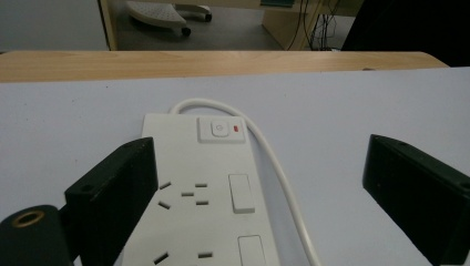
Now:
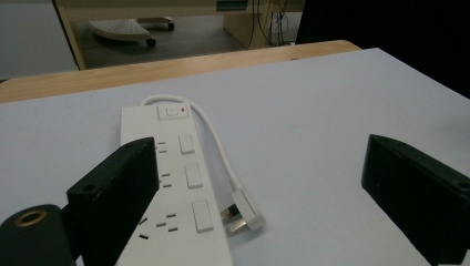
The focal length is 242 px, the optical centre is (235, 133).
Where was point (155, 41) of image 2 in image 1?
[190, 31]
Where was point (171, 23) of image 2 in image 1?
[208, 14]
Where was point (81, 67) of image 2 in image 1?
[112, 48]
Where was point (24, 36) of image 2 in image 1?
[60, 9]
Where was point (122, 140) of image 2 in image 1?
hidden
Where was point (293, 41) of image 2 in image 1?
[335, 48]
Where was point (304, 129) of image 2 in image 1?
hidden
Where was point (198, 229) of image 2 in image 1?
out of view
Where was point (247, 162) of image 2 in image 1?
[326, 226]
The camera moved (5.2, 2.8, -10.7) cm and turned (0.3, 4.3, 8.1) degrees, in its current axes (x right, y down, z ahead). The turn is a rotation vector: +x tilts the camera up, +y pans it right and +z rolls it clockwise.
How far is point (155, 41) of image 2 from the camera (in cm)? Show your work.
Same point in image 1: (190, 31)
Lens distortion: small
With the camera's turn undone = (190, 31) rotated by (-0.3, -4.3, -8.1) degrees = (157, 39)
Shift in x = 157 - 155 = 2 px, too small to triangulate
Depth by eye ≈ 172.7 cm
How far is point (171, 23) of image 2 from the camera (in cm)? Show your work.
Same point in image 1: (208, 14)
Lens distortion: small
With the camera's turn undone = (208, 14) rotated by (-0.3, -4.3, -8.1) degrees = (173, 20)
Shift in y = 20 - 23 = -3 px, too small to triangulate
Depth by eye ≈ 188.7 cm
